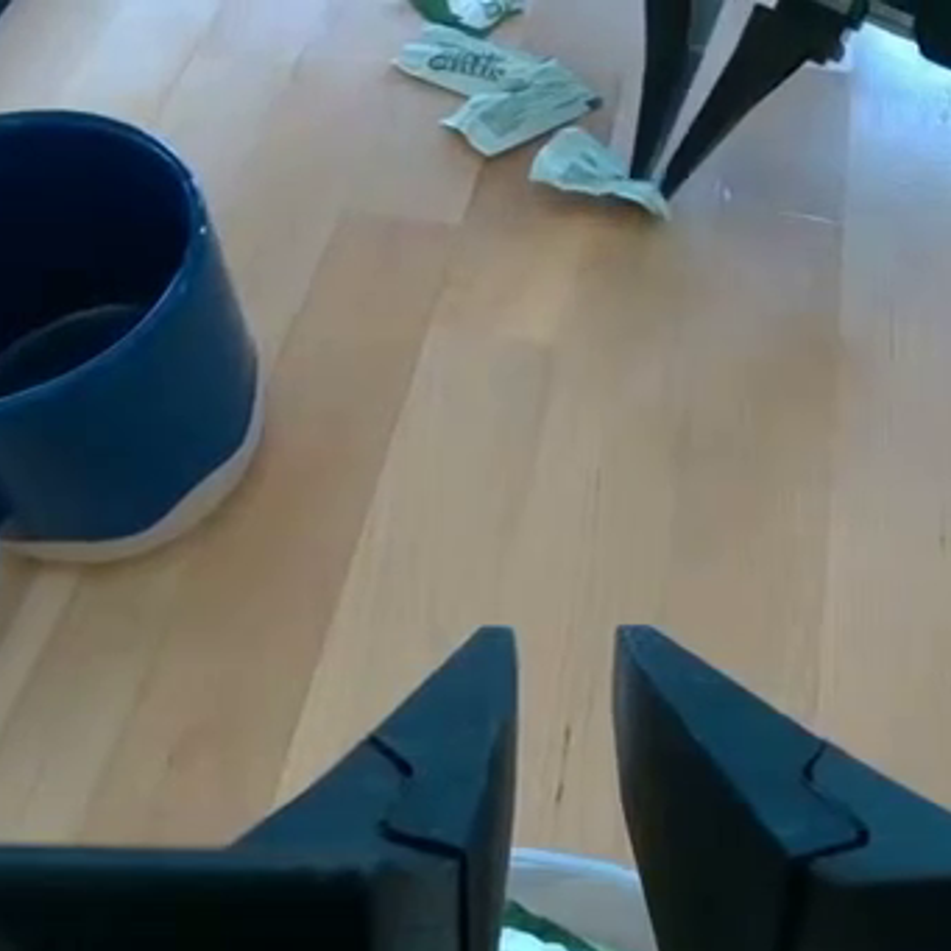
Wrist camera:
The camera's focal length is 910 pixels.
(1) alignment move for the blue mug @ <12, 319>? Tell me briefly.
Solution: Jog 15.3 centimetres left and 1.5 centimetres up.
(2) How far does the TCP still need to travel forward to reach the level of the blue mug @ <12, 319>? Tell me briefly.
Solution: About 19.8 centimetres along the axis.
